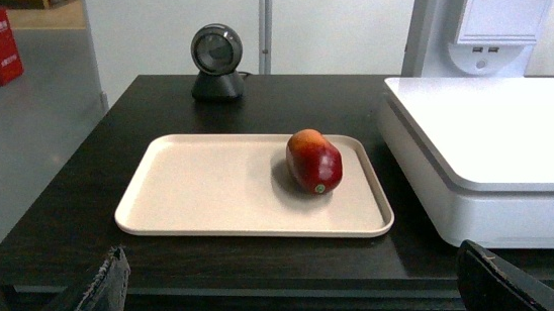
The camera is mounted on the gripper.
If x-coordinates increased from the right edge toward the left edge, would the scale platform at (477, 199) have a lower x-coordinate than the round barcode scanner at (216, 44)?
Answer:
Yes
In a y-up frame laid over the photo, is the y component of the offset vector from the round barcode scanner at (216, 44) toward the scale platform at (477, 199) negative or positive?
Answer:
Negative
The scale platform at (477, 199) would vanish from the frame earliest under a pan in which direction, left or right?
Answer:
Left
